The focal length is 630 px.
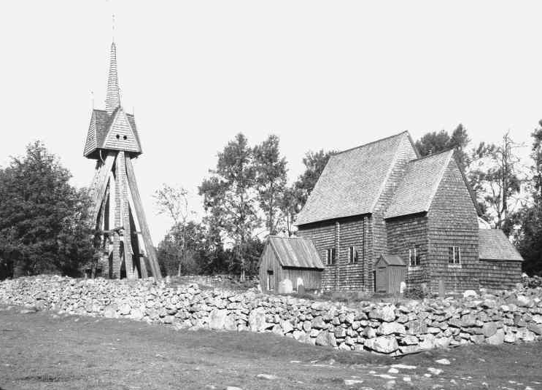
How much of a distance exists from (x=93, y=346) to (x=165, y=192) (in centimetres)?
5730

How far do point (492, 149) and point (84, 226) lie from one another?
153 ft

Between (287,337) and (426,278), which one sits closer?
(287,337)

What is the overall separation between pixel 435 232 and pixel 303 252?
1070 cm

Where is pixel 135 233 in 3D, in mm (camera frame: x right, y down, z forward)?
(-11661, 3324, 54490)

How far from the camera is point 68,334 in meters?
26.0

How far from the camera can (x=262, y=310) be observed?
1020 inches

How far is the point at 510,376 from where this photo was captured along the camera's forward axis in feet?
56.9

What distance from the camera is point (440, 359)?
2003 centimetres

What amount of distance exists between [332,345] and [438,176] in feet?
70.6

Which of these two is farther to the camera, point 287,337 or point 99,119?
point 99,119

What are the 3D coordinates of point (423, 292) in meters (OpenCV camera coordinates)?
(9.29, 5.96, 38.75)

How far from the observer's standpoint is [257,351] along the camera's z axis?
73.8 feet

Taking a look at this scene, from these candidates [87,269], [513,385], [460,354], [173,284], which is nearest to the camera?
[513,385]

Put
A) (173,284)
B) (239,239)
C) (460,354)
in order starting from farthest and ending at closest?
1. (239,239)
2. (173,284)
3. (460,354)

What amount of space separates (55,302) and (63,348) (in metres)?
17.1

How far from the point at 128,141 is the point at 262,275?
1759 centimetres

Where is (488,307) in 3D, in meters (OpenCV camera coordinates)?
(7.74, 4.00, 22.66)

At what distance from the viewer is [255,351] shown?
22513 millimetres

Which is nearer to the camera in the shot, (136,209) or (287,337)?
(287,337)

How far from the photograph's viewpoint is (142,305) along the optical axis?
103 feet

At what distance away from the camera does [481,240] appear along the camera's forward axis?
42.2 metres

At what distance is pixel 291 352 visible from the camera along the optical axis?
71.7 ft
